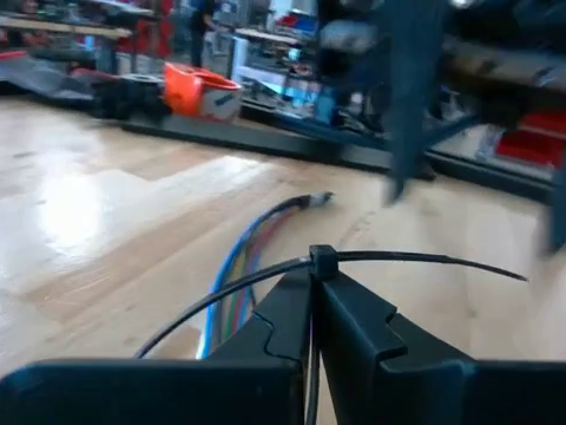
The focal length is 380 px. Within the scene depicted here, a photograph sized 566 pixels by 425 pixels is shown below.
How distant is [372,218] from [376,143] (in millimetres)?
265

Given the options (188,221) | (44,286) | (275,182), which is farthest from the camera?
(275,182)

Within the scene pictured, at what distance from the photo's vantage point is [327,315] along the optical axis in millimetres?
86

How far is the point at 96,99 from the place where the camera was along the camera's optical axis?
19.48 inches

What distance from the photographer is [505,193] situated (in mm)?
524

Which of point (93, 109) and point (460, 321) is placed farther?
point (93, 109)

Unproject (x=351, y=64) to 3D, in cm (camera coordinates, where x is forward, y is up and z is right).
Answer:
(18.7, 7.2, 3.3)

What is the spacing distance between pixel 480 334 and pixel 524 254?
16.0 cm

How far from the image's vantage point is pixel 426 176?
50.7 cm

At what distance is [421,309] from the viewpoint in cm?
23.7

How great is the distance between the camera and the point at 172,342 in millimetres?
174

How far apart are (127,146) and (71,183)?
0.12 m

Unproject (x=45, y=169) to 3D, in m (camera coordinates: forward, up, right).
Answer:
(0.319, 0.037, -0.203)

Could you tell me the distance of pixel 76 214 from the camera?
261 millimetres

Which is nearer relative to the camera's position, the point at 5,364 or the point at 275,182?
the point at 5,364

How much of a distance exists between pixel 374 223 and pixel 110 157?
0.856 feet

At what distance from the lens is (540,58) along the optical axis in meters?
0.15

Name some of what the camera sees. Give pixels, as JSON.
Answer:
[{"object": "zip tie", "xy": [389, 255]}, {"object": "cables", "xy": [249, 253]}]
